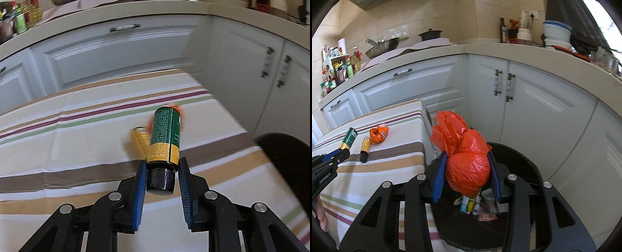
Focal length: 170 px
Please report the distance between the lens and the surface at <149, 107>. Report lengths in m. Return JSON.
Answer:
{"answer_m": 0.284}
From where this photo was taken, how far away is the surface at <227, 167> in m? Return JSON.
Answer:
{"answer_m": 0.184}
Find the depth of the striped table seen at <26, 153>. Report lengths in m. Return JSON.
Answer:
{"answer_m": 0.213}
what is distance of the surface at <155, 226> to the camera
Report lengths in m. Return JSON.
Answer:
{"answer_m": 0.141}
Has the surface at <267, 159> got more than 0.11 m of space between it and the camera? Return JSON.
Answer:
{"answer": true}
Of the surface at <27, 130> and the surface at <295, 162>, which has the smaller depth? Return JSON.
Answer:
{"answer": "surface at <27, 130>"}
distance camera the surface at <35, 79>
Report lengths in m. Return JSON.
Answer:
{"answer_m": 0.533}
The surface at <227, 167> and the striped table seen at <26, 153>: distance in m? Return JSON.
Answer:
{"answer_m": 0.309}
